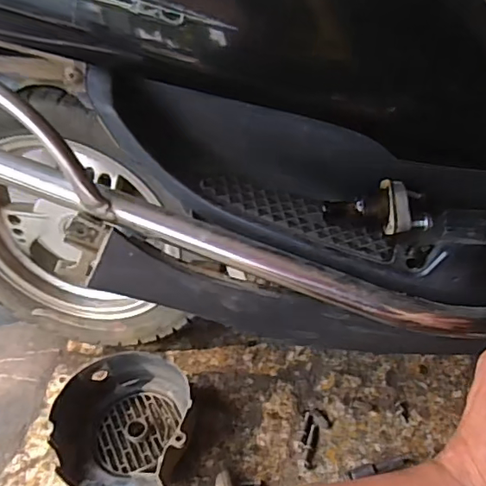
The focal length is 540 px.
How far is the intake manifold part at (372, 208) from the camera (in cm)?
37.8
